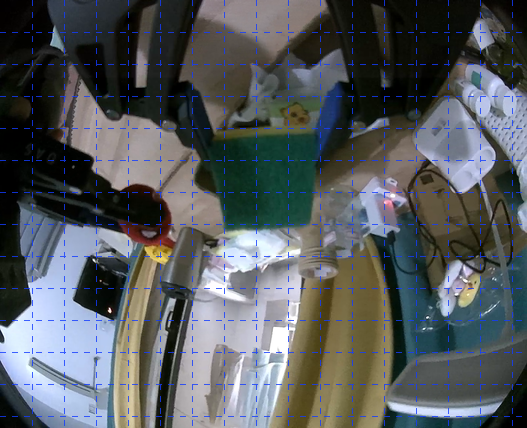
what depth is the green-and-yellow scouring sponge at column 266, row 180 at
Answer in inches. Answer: Somewhere near 4.4 in.
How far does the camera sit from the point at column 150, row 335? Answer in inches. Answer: It's 28.0 in away.
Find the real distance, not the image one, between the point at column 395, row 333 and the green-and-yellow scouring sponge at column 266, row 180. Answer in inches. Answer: roughly 13.2 in
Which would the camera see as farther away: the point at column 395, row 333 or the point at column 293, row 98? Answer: The point at column 395, row 333 sits farther back.
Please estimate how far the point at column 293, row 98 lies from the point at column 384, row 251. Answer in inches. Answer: It comes to 13.6 in.
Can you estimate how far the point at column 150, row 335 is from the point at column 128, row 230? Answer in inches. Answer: roughly 35.8 in
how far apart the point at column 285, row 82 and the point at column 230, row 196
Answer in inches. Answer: Straight line: 4.8 in.
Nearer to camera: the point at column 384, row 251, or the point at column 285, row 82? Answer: The point at column 285, row 82 sits closer.
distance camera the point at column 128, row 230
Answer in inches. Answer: 5.1 in from the camera.
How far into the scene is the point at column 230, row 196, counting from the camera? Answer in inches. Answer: Roughly 4.7 in.
